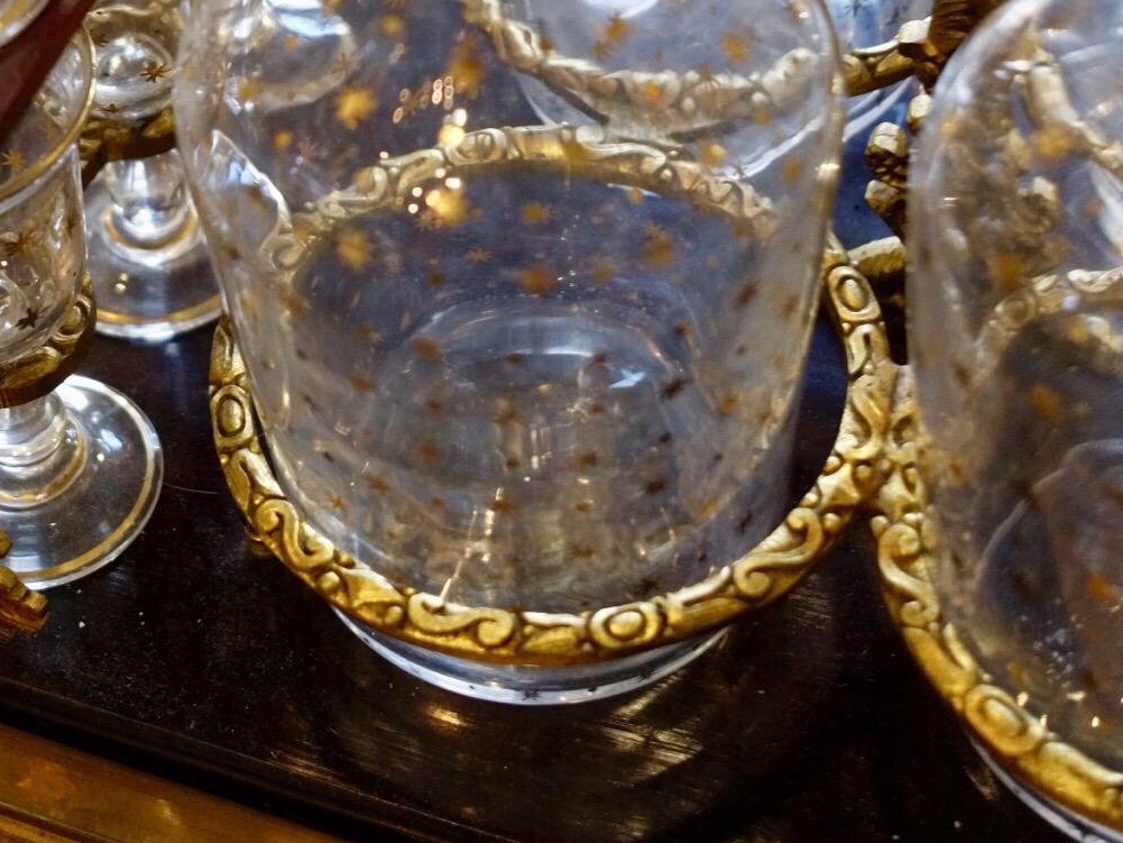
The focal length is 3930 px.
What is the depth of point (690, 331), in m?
0.512
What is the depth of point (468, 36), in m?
0.493
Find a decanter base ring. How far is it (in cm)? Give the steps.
Location: (601, 623)
Endpoints: (272, 556), (876, 489)
Size in pixels = √((876 - 272)² + (556 - 489)²) = 608 px
True size ≈ 7.7 cm
Depth = focal length · true size / size in pixels = 3930 · 7.7 / 608 = 49.8 cm
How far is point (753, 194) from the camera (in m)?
0.491
